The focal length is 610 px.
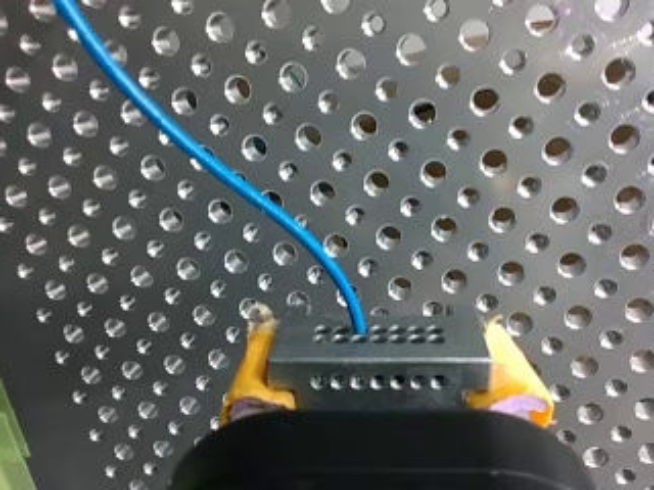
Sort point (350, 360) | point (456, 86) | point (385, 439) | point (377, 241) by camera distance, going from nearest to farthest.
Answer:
point (385, 439)
point (350, 360)
point (456, 86)
point (377, 241)

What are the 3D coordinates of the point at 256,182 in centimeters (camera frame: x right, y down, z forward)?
(-2.5, -2.2, 22.4)

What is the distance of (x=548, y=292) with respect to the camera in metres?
0.215

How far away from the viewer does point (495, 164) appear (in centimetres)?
20.6

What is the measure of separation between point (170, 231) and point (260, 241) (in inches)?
1.39

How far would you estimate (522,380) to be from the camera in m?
0.110

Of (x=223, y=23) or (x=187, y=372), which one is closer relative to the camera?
(x=223, y=23)

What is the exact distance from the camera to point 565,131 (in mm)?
193

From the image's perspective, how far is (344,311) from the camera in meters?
0.232

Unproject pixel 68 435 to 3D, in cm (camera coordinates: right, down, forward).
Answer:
(-11.7, 8.7, 28.7)

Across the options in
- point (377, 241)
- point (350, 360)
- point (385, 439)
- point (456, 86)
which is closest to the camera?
point (385, 439)

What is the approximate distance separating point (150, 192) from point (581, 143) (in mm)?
153

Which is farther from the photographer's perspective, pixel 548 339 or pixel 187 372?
pixel 187 372

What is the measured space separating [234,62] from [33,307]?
0.450ft

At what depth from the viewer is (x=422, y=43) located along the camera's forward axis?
0.195 metres

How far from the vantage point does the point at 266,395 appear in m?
0.111

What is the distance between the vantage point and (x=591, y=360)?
220mm

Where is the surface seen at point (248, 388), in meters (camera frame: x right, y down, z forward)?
(-0.014, 0.026, 0.112)

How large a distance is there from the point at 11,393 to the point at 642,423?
266 mm

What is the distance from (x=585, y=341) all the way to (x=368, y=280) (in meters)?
0.081

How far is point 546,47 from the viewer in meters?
0.187

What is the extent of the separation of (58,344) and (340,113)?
0.159m

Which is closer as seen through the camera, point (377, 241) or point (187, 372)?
point (377, 241)
